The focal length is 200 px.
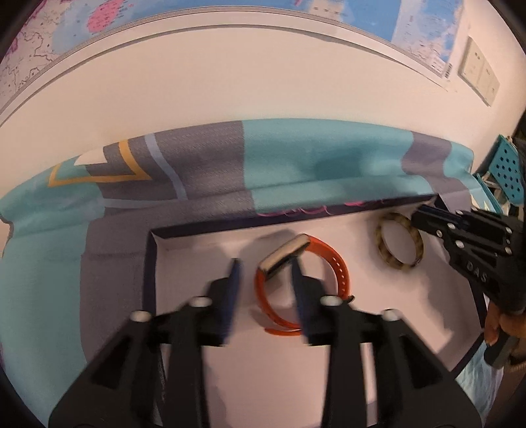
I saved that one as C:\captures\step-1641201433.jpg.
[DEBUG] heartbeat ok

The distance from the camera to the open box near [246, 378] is 10 cm.
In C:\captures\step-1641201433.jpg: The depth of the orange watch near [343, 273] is 13 cm.
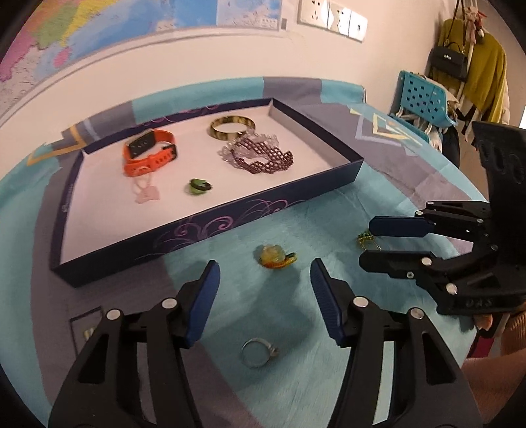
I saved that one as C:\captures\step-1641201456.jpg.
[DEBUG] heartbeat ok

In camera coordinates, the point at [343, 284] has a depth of 9 cm.
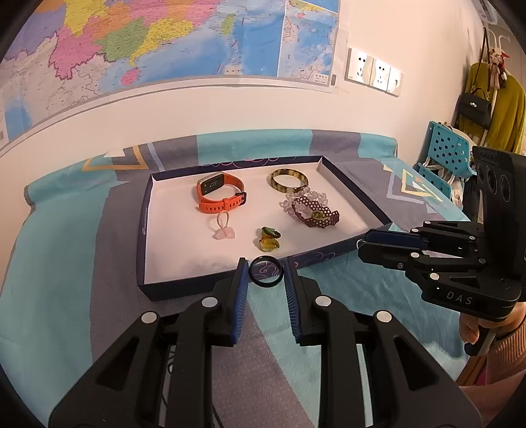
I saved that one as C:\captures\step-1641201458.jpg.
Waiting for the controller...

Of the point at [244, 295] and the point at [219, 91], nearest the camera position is the point at [244, 295].
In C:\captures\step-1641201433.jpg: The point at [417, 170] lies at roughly 28 cm from the camera.
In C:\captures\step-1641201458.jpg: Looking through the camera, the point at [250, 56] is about 29 cm away.
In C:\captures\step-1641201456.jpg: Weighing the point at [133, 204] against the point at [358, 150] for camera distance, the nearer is the point at [133, 204].
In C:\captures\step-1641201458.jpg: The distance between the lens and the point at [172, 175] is 27 cm.
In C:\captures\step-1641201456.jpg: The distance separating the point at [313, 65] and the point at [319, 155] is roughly 33 cm.
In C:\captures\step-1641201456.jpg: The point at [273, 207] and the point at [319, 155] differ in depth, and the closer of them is the point at [273, 207].
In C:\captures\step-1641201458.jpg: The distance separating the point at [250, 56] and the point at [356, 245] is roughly 35 cm.
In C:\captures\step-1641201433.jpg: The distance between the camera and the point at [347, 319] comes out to 6 cm.
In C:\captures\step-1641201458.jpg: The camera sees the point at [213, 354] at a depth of 13 cm.
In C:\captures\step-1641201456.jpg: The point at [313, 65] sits 38 cm from the camera.
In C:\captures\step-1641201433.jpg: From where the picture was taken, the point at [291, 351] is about 11 cm away.
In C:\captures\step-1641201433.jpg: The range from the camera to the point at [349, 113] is 20 cm.
